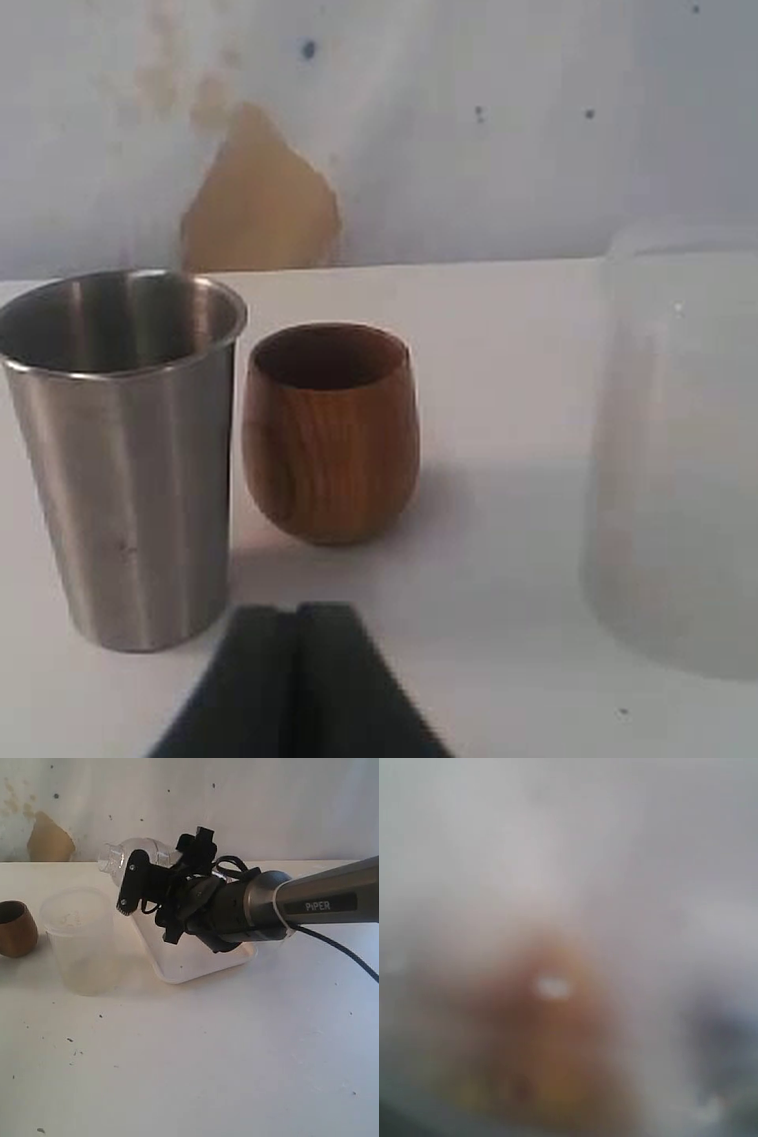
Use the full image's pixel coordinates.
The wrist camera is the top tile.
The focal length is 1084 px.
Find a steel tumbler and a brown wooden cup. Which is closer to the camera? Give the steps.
Steel tumbler: pixel (124, 460), depth ≈ 35.0 cm
Brown wooden cup: pixel (329, 429), depth ≈ 42.8 cm
Compare the depths: 35.0 < 42.8
Closer: steel tumbler
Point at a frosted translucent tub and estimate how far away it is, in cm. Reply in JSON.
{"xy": [730, 447], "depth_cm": 33.3}
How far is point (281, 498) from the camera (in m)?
0.46
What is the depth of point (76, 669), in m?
0.40
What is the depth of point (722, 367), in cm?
32.0
